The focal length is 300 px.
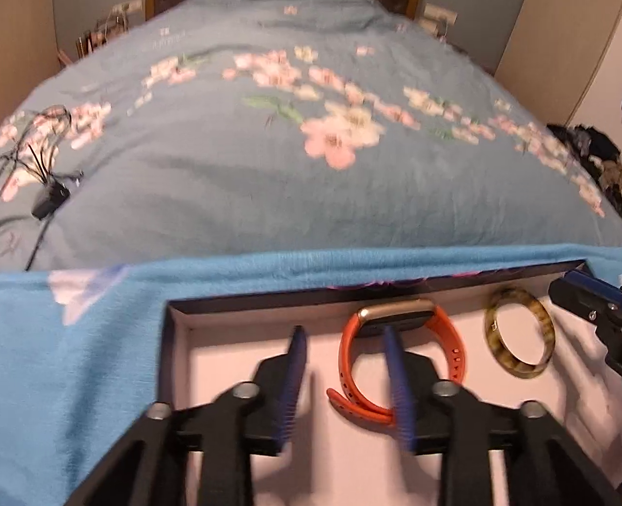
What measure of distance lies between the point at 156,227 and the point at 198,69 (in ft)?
1.14

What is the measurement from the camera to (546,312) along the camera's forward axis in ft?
0.52

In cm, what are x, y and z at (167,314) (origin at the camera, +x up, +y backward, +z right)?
(-2.8, -12.6, -6.7)

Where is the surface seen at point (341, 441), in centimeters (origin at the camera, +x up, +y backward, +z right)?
(-8.9, -12.0, 1.2)

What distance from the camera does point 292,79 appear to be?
1.465 ft

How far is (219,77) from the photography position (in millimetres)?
403

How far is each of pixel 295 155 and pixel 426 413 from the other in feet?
1.00

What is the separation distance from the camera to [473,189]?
35.2cm

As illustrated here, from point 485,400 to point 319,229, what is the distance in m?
0.23

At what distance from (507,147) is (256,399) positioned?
65.4 centimetres

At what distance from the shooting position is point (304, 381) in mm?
138

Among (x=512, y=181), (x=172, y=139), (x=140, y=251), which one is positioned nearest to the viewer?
(x=140, y=251)

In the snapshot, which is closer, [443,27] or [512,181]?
[512,181]

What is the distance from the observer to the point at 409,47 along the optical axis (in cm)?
91.1

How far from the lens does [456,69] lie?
804mm

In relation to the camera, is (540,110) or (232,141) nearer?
(232,141)

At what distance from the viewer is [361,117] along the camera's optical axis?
405 mm

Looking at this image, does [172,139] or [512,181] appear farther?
[512,181]

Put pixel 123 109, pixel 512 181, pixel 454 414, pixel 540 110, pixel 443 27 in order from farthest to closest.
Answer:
pixel 443 27, pixel 540 110, pixel 123 109, pixel 512 181, pixel 454 414

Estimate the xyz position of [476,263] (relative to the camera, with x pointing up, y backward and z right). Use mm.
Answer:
(-7, -182, 113)

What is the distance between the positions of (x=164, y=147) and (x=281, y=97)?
0.17 m

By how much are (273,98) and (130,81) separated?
0.45 meters

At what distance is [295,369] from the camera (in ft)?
0.31
